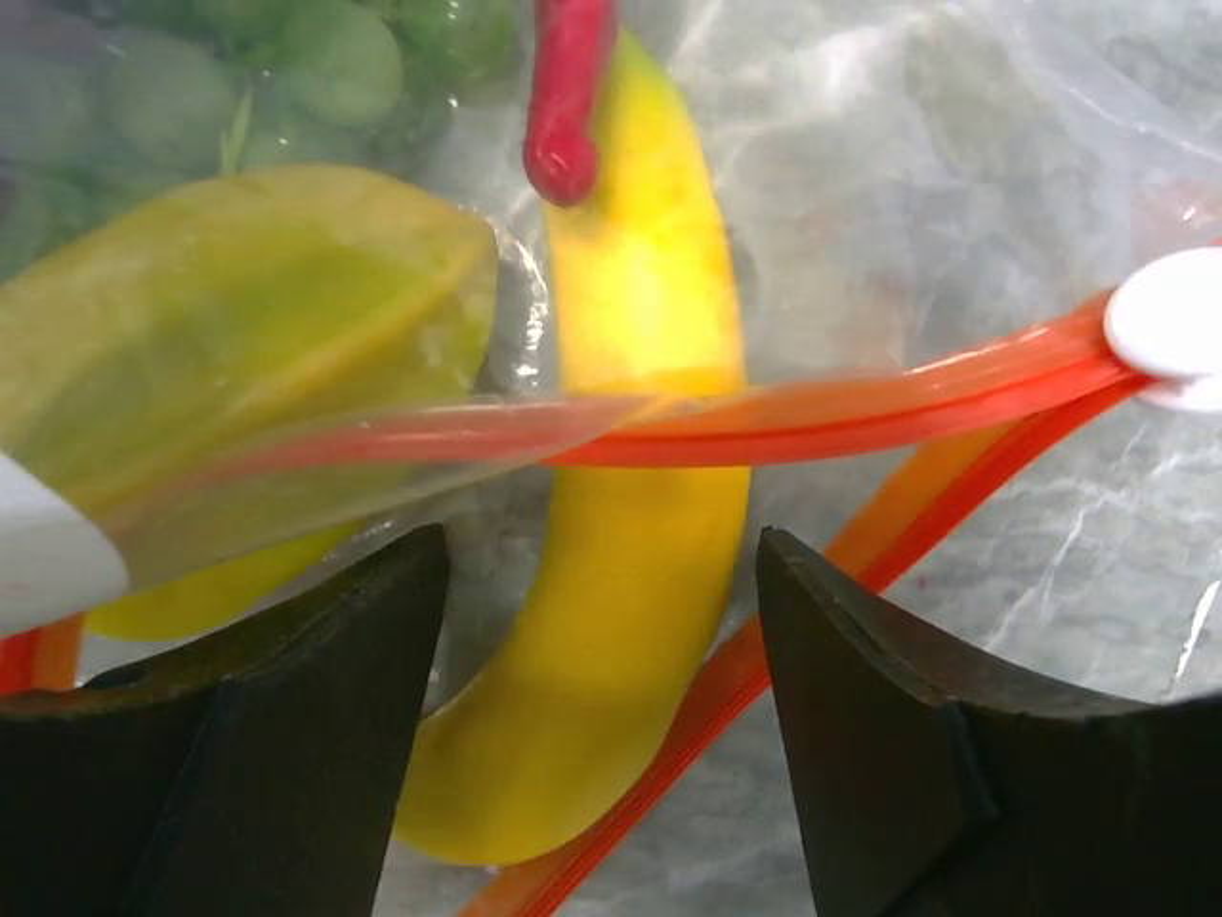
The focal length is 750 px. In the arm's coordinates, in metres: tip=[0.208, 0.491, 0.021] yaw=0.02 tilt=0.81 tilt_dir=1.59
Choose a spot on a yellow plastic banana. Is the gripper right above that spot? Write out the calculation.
Yellow plastic banana: pixel (545, 740)
Spot straight below the gripper: (599, 547)
Offset right in the image ~ -0.010 m
Offset up in the image ~ -0.033 m
Image right, in the arm's axes = (cos(yaw), sin(yaw)) = (cos(0.02), sin(0.02)) = (1.000, 0.020)
Image up, in the arm's axes = (-sin(yaw), cos(yaw)) = (-0.020, 1.000)
Move = offset right * image right + offset up * image up = -0.010 * (1.000, 0.020) + (-0.033) * (-0.020, 1.000) = (-0.009, -0.033) m
Goal = tip + move = (0.208, 0.491) + (-0.009, -0.033) = (0.199, 0.458) m
Distance to move = sqrt((-0.009)**2 + (-0.033)**2) = 0.034 m
Lined up (within 0.02 m)? 0.034 >= 0.02, so no
